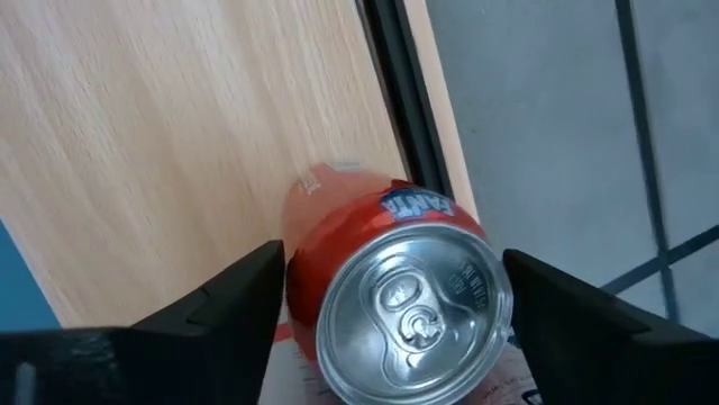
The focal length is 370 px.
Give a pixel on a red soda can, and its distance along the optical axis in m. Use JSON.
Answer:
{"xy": [392, 298], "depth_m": 0.093}

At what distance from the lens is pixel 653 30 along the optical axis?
1358mm

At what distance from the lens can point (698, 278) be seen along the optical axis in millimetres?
1628

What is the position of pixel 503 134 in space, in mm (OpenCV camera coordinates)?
(473, -235, 1222)

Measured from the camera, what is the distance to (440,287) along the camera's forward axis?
0.096 meters

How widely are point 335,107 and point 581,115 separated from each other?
4.578 ft

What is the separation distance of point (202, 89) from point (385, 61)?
10.9 cm

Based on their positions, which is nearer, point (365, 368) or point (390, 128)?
point (365, 368)

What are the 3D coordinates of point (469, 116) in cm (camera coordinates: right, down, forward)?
(34.0, -28.3, 117.1)

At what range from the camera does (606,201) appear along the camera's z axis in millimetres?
1408

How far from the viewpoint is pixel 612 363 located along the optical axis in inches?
2.54

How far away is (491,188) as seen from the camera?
1236 millimetres

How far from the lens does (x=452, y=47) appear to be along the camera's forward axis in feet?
3.671

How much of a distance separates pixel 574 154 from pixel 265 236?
141.0 centimetres

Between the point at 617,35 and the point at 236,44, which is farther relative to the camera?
the point at 617,35

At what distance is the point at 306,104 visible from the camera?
20.0cm

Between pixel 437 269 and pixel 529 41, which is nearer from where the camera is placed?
pixel 437 269

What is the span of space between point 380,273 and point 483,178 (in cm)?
120.2
